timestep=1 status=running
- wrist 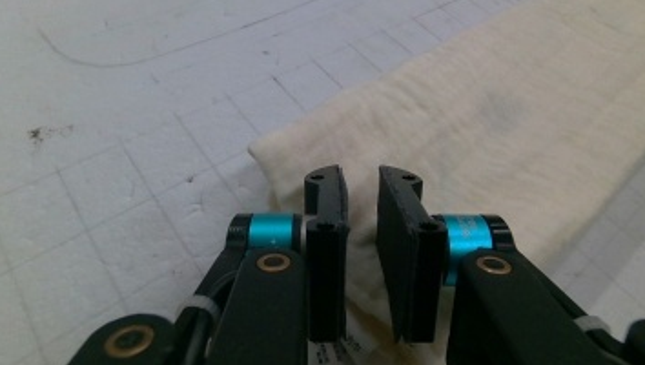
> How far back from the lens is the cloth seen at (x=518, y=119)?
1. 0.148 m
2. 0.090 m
1.
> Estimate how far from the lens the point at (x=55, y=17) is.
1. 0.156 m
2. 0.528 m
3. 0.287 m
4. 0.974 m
1.
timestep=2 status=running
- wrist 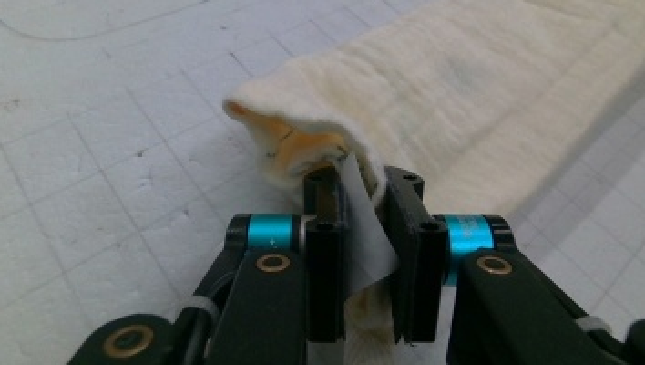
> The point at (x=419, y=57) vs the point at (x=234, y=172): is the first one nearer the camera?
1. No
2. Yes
1.
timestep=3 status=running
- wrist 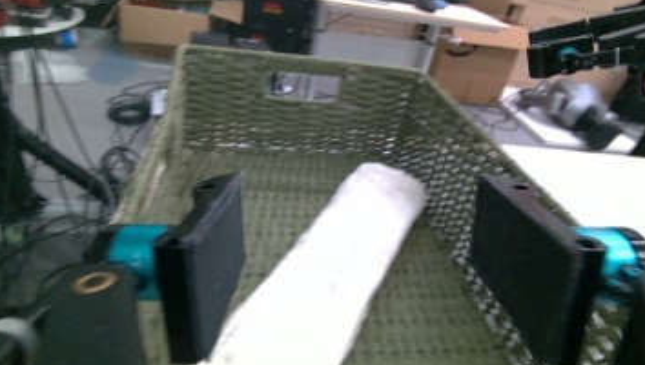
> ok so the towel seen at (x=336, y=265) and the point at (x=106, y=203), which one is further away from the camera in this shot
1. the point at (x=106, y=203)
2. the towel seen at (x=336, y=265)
1.
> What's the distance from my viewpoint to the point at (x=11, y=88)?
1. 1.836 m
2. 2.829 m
1.
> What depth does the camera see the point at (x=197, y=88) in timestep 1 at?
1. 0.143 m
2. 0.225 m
1.
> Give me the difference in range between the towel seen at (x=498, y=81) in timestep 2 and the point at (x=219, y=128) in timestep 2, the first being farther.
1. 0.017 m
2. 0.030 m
2.
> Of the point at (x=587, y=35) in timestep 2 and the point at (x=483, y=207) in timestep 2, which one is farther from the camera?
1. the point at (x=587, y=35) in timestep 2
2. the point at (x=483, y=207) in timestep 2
1.
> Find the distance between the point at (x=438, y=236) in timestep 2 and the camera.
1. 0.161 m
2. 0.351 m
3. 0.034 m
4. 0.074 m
4.
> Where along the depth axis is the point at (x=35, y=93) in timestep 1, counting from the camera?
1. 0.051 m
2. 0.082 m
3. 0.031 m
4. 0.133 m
4.
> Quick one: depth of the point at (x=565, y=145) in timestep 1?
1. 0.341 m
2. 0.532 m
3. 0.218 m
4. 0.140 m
4.
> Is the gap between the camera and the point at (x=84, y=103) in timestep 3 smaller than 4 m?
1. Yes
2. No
1.
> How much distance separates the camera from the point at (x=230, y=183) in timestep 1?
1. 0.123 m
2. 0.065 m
1.
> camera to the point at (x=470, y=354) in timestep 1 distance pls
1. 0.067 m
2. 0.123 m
1.
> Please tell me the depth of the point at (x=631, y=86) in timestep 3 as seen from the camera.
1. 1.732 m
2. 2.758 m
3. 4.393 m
2.
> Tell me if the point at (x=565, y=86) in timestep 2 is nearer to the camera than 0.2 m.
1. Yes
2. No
1.
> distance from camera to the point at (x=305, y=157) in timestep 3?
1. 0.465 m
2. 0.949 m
1.
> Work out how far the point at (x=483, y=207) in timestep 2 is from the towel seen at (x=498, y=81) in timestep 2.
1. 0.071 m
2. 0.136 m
1.
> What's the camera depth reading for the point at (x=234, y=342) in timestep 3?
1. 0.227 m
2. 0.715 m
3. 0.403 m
1.
